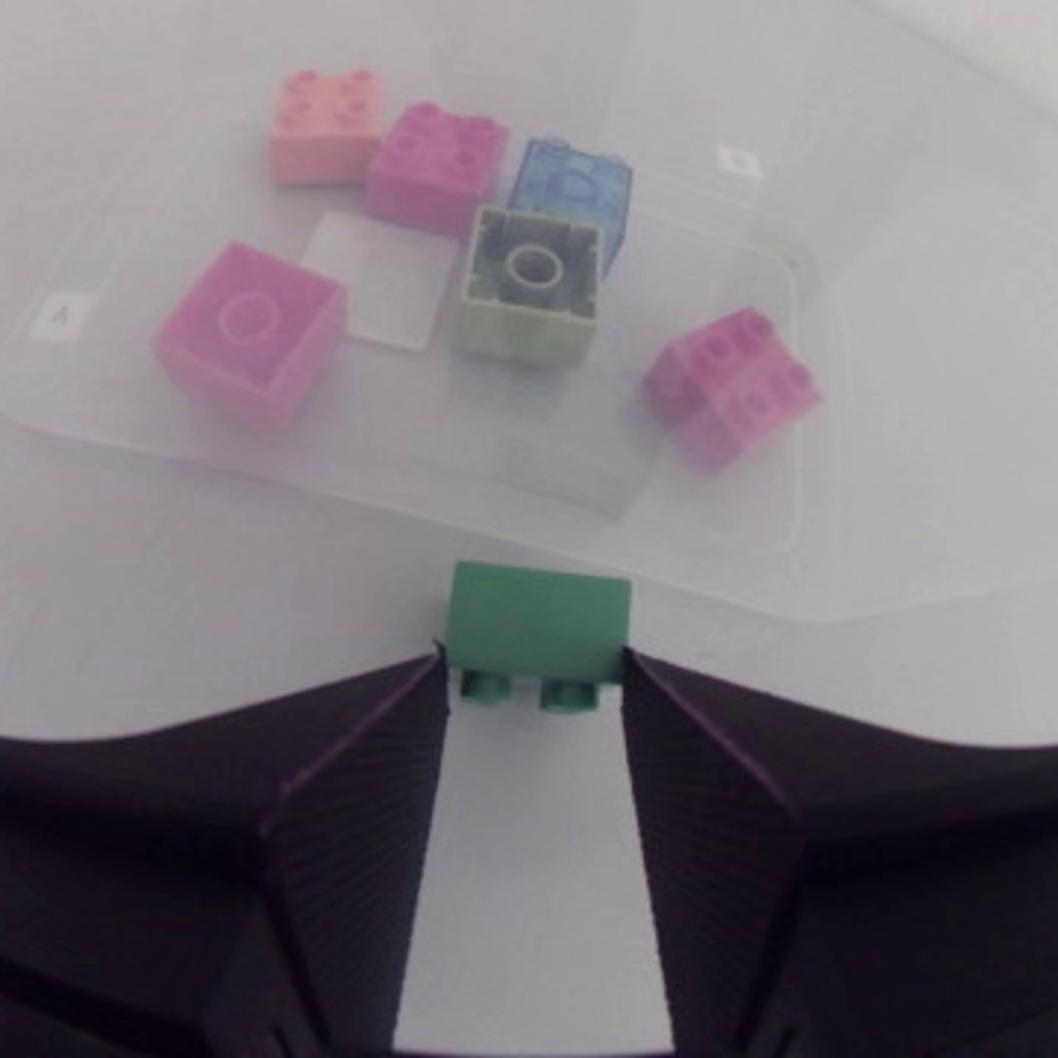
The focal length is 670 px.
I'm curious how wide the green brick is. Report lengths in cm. ~1.9 centimetres
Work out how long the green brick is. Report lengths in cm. ~3.1 centimetres
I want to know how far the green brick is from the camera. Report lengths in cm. ~11.2 centimetres
